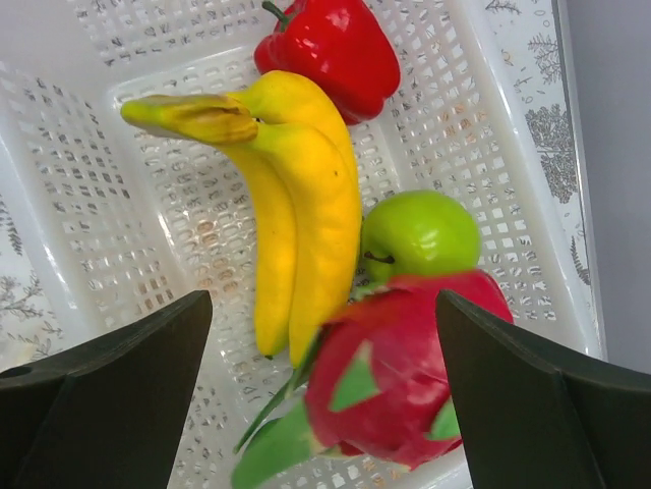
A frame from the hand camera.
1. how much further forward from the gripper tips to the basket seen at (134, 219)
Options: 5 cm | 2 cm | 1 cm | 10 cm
10 cm
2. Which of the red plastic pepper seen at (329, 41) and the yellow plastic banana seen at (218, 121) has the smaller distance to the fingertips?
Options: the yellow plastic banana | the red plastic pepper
the yellow plastic banana
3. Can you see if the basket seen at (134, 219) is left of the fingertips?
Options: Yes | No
Yes
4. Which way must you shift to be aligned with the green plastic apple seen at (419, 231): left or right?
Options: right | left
right
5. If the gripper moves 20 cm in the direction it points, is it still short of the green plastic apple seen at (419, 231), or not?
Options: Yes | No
No
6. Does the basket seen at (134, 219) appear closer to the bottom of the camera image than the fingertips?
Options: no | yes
no
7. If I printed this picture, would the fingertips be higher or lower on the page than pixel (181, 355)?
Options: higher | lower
higher
